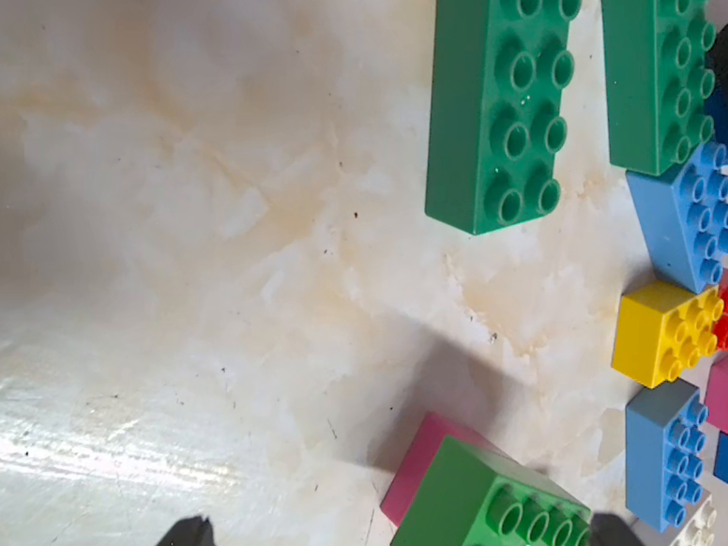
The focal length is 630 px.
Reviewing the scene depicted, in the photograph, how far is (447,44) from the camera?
151 mm

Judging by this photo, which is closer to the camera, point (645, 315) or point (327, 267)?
point (327, 267)

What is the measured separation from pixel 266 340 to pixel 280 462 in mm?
34

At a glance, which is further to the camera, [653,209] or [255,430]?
[653,209]

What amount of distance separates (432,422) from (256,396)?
0.210ft

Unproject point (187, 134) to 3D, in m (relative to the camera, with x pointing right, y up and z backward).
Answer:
(-0.035, 0.026, -0.124)

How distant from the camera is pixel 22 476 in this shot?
0.127 meters

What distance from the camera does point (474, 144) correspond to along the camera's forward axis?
15.2 centimetres

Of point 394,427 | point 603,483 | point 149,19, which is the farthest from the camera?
point 603,483

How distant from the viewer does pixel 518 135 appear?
0.154 meters

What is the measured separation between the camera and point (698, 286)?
0.255 meters

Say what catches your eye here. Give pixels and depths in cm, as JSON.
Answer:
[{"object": "green brick", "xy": [489, 538], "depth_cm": 16.8}]

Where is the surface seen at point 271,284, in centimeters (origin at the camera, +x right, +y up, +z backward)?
(-2.1, -0.2, -14.8)

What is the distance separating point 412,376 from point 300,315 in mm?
48

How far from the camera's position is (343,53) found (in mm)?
139

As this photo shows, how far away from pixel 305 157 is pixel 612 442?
0.214 metres

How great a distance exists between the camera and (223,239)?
0.136 m

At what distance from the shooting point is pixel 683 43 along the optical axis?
0.189 metres
